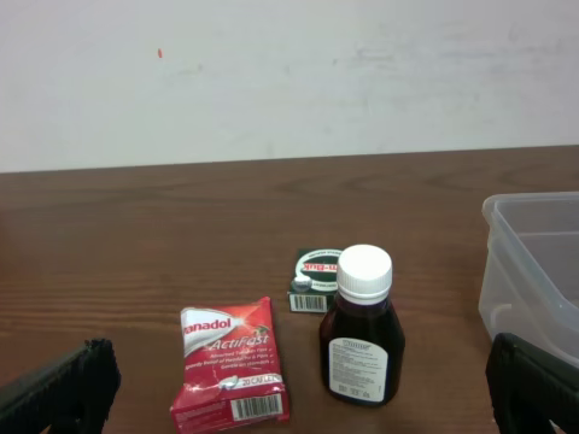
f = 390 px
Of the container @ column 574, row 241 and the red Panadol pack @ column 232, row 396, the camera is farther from the container.
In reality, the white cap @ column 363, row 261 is 1.1 in wide.
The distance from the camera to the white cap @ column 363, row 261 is 8.4 in.
